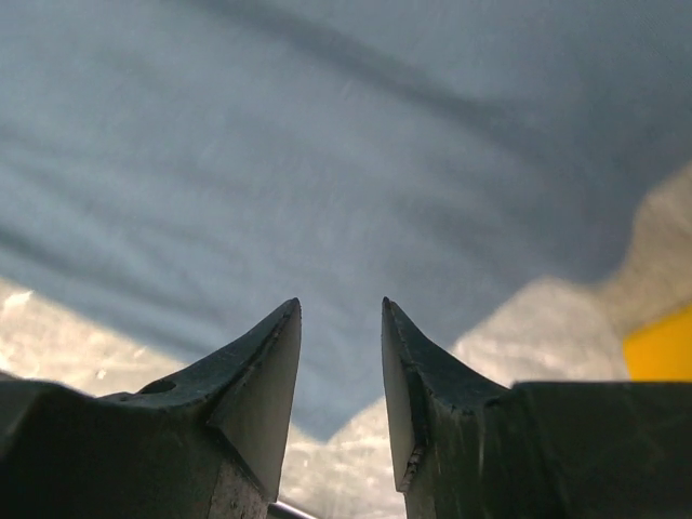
> Give an estimate of the distance between pixel x=137, y=80 and pixel x=83, y=102.
A) 0.017 meters
B) 0.009 meters
C) 0.031 meters
D) 0.058 meters
C
> Which is the more faraway one, pixel x=130, y=181 or pixel x=539, y=132?
A) pixel x=539, y=132
B) pixel x=130, y=181
B
> Estimate the real-world distance between pixel x=235, y=267 and pixel x=539, y=132.
A) 0.107 meters
B) 0.161 meters
B
> Give me the depth of pixel x=343, y=226.
A) 0.114 meters
B) 0.065 meters
C) 0.200 meters
D) 0.037 meters
C
> Is pixel x=235, y=267 farther from the camera than pixel x=204, y=174, or is it the other way around?
A) pixel x=204, y=174
B) pixel x=235, y=267
B
